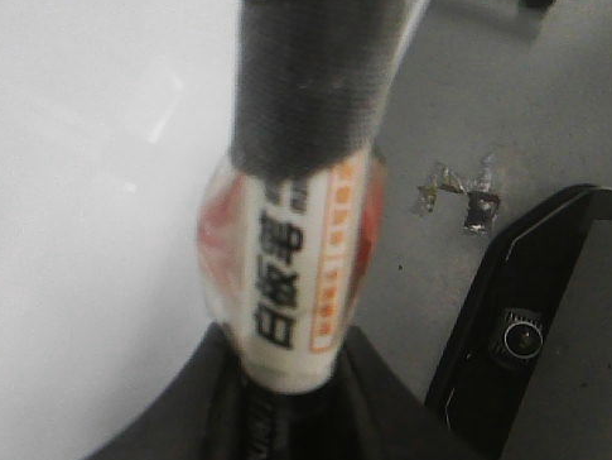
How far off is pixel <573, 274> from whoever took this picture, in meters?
0.843m.

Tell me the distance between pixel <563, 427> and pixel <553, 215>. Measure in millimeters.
333mm.

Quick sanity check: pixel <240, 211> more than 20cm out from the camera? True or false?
False.

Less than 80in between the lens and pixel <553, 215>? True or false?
True.

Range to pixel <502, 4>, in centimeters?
111.2cm.

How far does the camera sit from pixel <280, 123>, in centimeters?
7.8cm.

